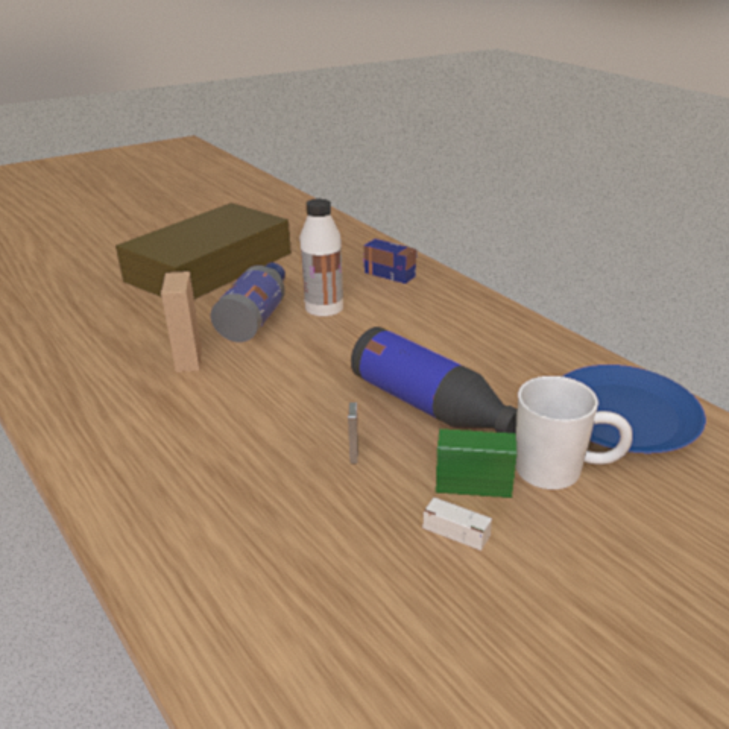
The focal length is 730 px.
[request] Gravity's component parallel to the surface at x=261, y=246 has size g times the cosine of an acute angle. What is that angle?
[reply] 0°.
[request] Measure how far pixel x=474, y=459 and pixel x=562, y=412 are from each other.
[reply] 11.3 centimetres.
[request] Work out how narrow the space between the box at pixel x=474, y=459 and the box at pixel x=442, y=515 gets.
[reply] 2.7 centimetres.
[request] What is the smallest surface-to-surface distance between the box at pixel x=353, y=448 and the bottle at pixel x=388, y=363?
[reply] 7.0 centimetres.
